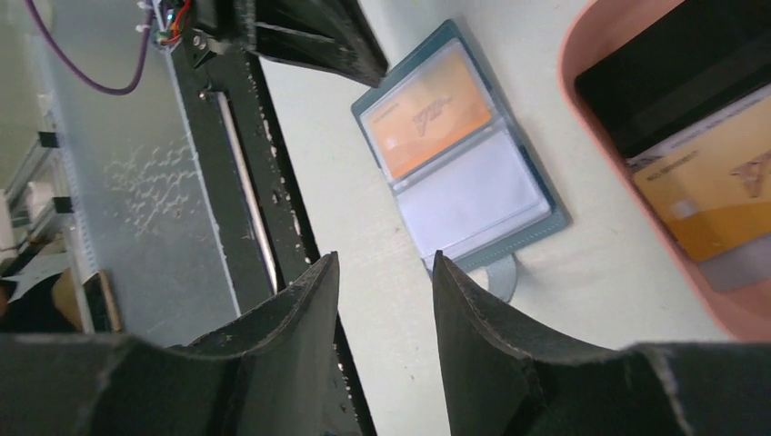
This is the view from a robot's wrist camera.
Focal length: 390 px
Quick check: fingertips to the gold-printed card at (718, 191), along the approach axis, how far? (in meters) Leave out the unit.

0.049

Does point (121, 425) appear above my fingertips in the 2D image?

No

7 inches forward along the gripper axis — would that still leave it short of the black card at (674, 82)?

No

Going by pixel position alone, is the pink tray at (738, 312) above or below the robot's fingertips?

Below

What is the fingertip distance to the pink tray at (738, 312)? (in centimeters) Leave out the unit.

17.4

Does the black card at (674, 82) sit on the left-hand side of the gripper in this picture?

No

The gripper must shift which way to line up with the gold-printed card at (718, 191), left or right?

right

